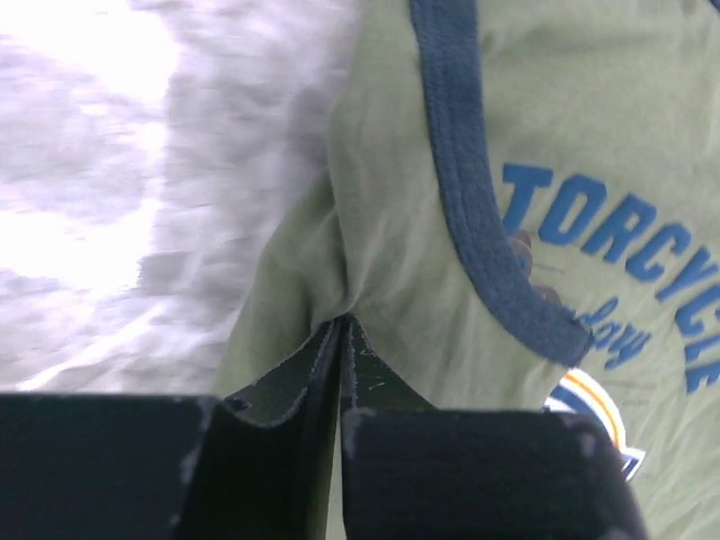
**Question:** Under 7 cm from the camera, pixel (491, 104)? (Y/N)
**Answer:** N

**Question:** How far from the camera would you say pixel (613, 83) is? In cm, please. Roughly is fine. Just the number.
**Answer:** 15

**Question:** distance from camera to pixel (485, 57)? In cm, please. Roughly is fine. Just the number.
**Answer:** 13

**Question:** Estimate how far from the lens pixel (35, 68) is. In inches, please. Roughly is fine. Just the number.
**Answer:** 4

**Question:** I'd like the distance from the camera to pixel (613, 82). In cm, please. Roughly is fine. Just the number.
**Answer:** 15

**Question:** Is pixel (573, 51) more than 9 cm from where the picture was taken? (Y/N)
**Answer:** Y

